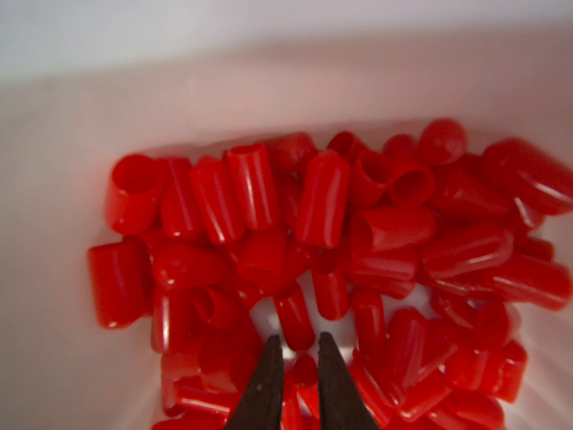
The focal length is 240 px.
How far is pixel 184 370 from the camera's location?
8.2cm

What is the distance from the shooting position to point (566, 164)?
5.8 centimetres

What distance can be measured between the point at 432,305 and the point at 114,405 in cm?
11.5

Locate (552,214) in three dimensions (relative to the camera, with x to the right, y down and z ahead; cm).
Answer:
(7.2, 0.0, 6.2)

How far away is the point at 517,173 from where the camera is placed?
0.061 m

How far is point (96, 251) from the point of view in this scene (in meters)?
0.071

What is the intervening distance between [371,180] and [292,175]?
2.2cm

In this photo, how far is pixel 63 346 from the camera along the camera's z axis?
0.220 feet

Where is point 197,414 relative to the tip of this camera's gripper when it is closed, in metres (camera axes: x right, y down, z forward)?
(-0.040, 0.025, 0.003)

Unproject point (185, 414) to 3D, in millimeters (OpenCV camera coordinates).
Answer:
(-40, 74, 100)

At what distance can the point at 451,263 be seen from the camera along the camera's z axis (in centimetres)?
6.8

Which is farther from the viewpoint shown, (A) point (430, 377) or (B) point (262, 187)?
(A) point (430, 377)

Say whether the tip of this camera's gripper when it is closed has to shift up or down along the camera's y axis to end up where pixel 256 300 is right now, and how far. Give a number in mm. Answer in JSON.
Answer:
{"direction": "up", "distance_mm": 20}

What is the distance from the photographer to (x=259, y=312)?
0.314ft

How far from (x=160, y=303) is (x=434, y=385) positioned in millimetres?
104

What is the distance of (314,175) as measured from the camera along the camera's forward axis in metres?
0.062

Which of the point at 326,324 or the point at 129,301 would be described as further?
the point at 326,324

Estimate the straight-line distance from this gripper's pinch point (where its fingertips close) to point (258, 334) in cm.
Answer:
1.6

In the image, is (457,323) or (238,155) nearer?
(238,155)

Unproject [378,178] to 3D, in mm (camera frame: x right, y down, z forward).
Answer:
(25, -9, 63)

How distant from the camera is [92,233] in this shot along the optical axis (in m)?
0.070

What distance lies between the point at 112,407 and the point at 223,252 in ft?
0.193

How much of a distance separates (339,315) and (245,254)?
4.0cm

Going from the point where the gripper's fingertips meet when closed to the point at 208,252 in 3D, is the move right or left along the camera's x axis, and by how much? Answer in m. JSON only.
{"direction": "left", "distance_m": 0.029}

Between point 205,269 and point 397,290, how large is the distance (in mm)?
63
